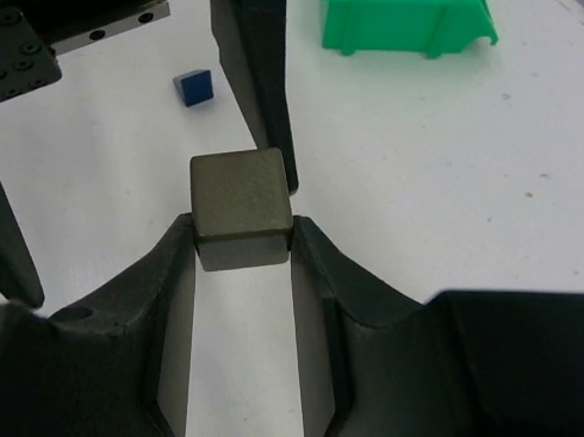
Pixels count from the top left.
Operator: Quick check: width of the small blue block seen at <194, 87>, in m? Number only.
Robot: 0.033
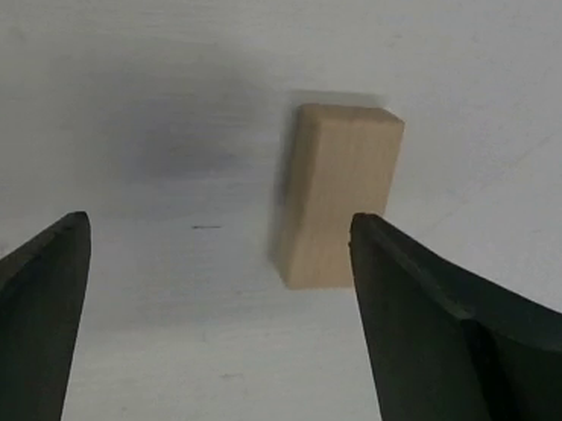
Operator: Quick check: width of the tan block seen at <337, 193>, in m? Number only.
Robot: 0.036
